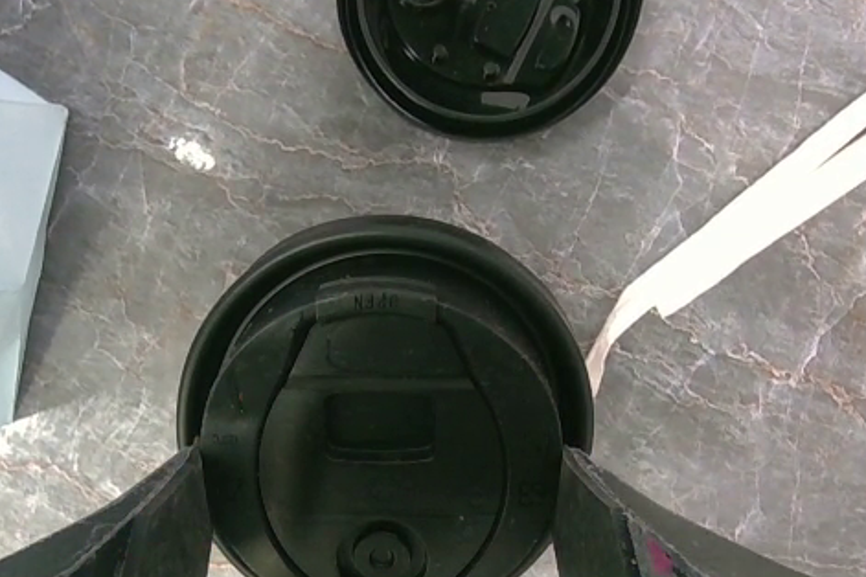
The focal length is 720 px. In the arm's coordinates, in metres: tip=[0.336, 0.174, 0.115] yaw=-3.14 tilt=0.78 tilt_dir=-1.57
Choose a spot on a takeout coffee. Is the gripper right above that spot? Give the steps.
Takeout coffee: at (383, 449)
Spot straight below the gripper: (384, 467)
Gap right in the image: about 0.000 m
Gap up in the image: about 0.006 m
Image right, in the arm's axes = (cos(yaw), sin(yaw)) = (cos(-3.14), sin(-3.14)) = (-1.000, -0.002)
Image up, in the arm's axes = (-sin(yaw), cos(yaw)) = (0.002, -1.000)
Move = gap right * image right + gap up * image up = 0.000 * (-1.000, -0.002) + 0.006 * (0.002, -1.000) = (0.000, -0.006) m
Goal = tip + move = (0.336, 0.174) + (0.000, -0.006) = (0.336, 0.168) m
Length of the move = sqrt(0.000^2 + (-0.006)^2) = 0.006 m
Lined up (within 0.02 m)? 0.006 < 0.02, so yes
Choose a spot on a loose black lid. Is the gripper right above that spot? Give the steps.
Loose black lid: at (489, 8)
Spot straight below the gripper: (384, 467)
Gap right in the image: about 0.033 m
Gap up in the image: about 0.127 m
Image right, in the arm's axes = (cos(yaw), sin(yaw)) = (cos(-3.14), sin(-3.14)) = (-1.000, -0.002)
Image up, in the arm's axes = (-sin(yaw), cos(yaw)) = (0.002, -1.000)
Move = gap right * image right + gap up * image up = 0.033 * (-1.000, -0.002) + 0.127 * (0.002, -1.000) = (-0.033, -0.127) m
Goal = tip + move = (0.336, 0.174) + (-0.033, -0.127) = (0.303, 0.047) m
Length of the move = sqrt((-0.033)^2 + (-0.127)^2) = 0.131 m
Lined up (within 0.02 m)? 0.131 >= 0.02, so no
